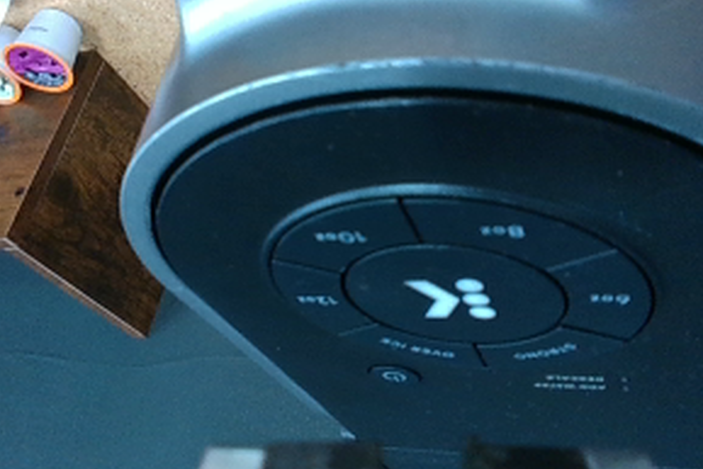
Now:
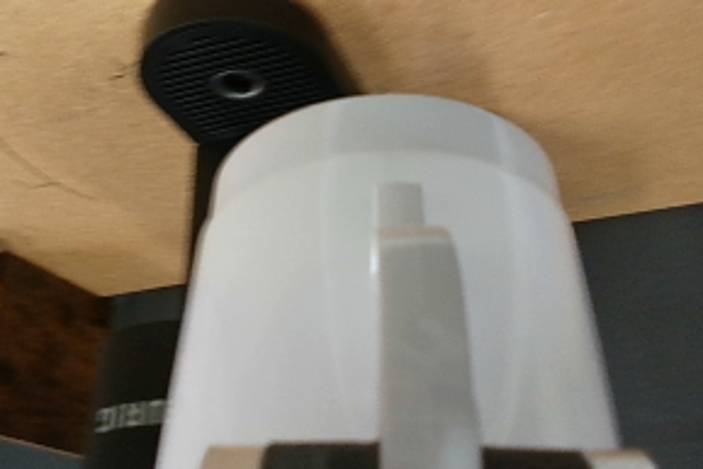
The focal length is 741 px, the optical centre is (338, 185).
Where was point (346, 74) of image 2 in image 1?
out of view
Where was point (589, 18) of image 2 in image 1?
out of view
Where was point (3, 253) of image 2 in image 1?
[89, 52]
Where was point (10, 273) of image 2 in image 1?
[93, 74]
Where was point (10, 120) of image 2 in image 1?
out of view
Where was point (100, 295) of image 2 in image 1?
hidden
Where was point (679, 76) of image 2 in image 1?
out of view
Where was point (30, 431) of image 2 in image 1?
[78, 273]
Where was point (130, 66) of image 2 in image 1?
out of view
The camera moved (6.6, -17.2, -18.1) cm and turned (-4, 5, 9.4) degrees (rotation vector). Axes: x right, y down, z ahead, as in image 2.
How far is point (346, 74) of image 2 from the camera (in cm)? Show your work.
Same point in image 1: out of view, so can't triangulate
Estimated depth ≈ 46.2 cm
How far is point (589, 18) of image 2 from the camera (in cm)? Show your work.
Same point in image 1: out of view, so can't triangulate
Estimated depth ≈ 44.2 cm
